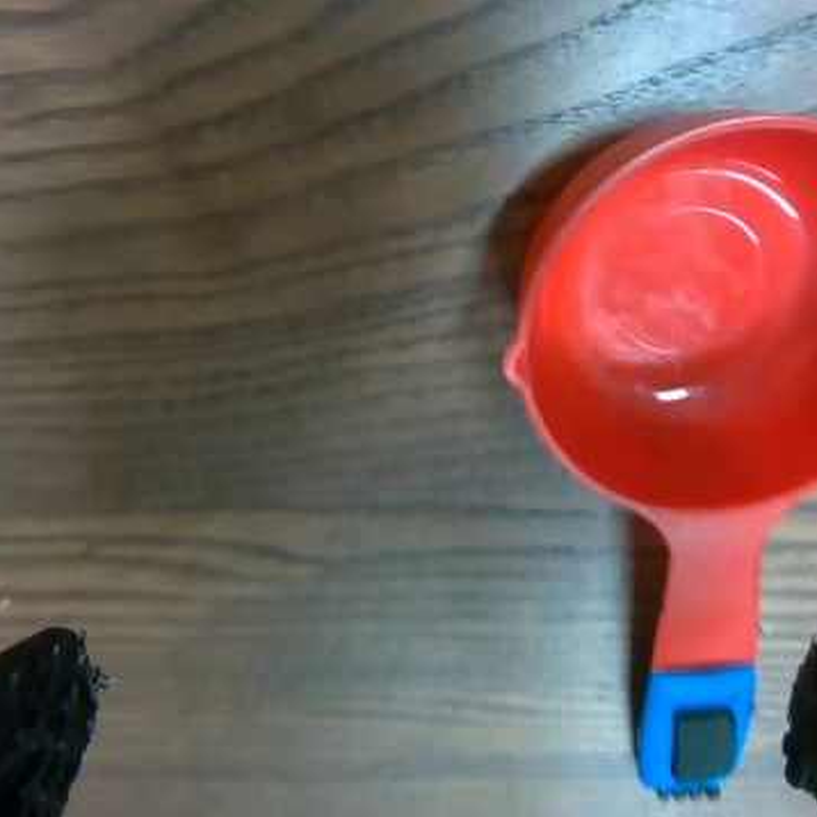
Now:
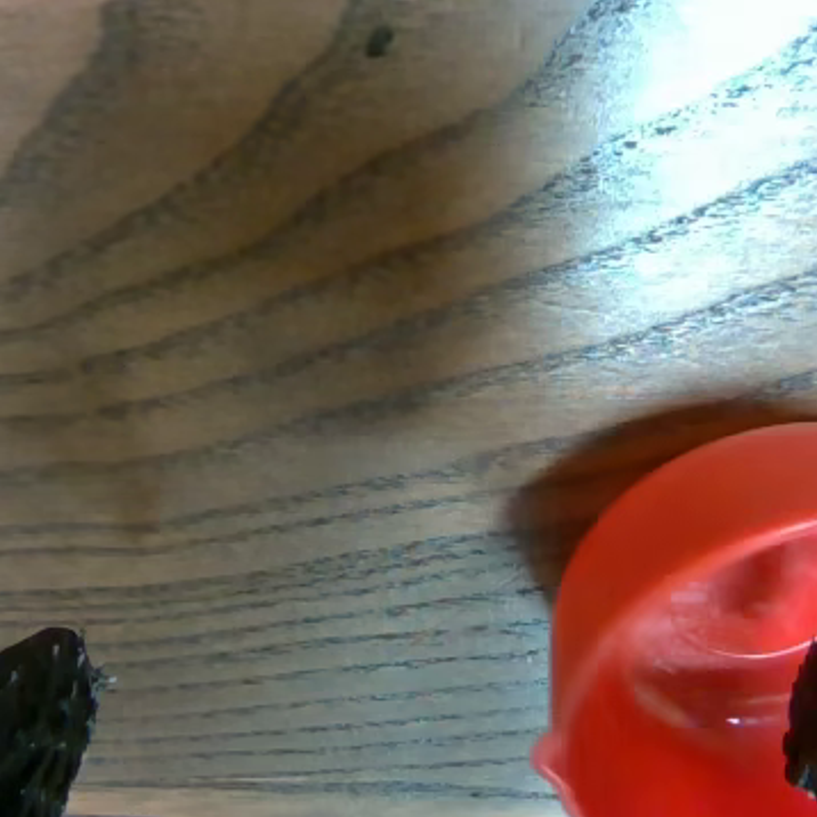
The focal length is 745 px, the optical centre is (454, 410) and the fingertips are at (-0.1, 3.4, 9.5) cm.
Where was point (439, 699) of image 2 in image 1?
[441, 422]
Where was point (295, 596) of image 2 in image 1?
[326, 333]
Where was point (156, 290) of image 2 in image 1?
[223, 70]
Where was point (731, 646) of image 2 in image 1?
[663, 341]
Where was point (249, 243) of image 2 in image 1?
[296, 28]
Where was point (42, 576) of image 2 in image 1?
[127, 320]
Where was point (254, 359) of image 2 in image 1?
[298, 127]
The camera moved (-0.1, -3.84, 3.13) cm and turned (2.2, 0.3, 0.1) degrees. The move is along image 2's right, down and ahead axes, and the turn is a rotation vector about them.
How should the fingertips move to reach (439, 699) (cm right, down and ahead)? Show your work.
In image 1: (441, 422)
Lens distortion: small
Without the rotation = (441, 422) rotated by (-2.2, -0.3, -0.1) degrees = (437, 451)
Shift in y = 451 - 699 = -248 px
Pixels from centre = 451 - 410 = 41 px
Depth = (focal length * move down - pixels from centre * move ahead) / shift = (745 * (-3.84) - 41 * 3.13) / (-248) = (-2860.8 - 128.33) / (-248) = -2989.13 / (-248) = 12.1 cm
Right of the camera = (x - centre x) * depth / focal length = (439 - 454) * 12.1 / 745 = -0.2 cm
Down from the camera = (y - centre y) * depth / focal length = (699 - 410) * 12.1 / 745 = 4.7 cm
From the fingertips = (right, down, depth) - fingertips = (-0.2, 4.7, 12.1) - (-0.1, 3.4, 9.5) = (-0.1, 1.3, 2.6) cm
Between the fingers? no
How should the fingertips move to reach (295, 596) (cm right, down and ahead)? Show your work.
In image 1: (326, 333)
Lens distortion: small
Without the rotation = (326, 333) rotated by (-2.2, -0.3, -0.1) degrees = (322, 362)
Shift in y = 362 - 596 = -234 px
Pixels from centre = 362 - 410 = -48 px
Depth = (focal length * move down - pixels from centre * move ahead) / shift = (745 * (-3.84) - (-48) * 3.13) / (-234) = (-2860.8 - (-150.24)) / (-234) = -2710.56 / (-234) = 11.6 cm
Right of the camera = (x - centre x) * depth / focal length = (295 - 454) * 11.6 / 745 = -2.5 cm
Down from the camera = (y - centre y) * depth / focal length = (596 - 410) * 11.6 / 745 = 2.9 cm
From the fingertips = (right, down, depth) - fingertips = (-2.5, 2.9, 11.6) - (-0.1, 3.4, 9.5) = (-2.4, -0.5, 2.1) cm
Between the fingers? no
